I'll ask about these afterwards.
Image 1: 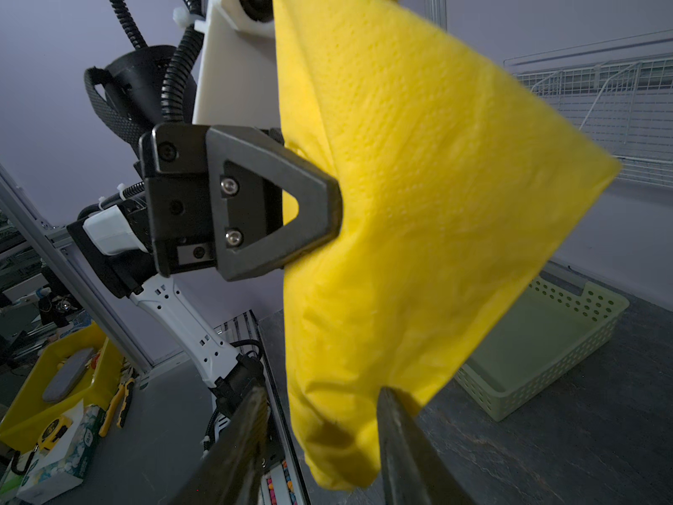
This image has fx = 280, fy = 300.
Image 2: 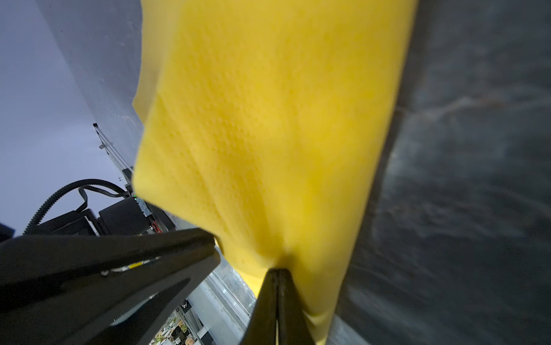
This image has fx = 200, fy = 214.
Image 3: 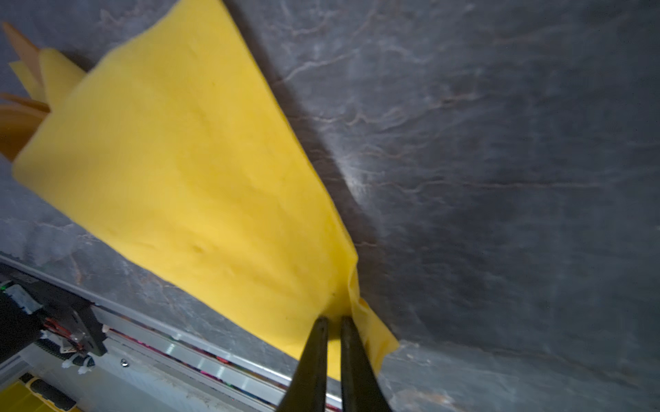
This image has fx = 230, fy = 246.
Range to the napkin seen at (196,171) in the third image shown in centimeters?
8.6
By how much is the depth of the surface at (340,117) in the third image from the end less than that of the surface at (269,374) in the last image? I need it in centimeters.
8.2
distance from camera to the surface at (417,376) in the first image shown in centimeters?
9.0
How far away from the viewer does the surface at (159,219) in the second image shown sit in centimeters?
32.1
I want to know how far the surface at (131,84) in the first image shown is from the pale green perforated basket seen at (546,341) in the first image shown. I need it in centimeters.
69.5
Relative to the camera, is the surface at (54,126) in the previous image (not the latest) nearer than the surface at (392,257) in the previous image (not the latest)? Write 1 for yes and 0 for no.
0
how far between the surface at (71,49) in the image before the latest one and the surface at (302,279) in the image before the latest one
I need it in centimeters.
41.9
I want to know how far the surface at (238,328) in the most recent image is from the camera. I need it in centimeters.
14.0
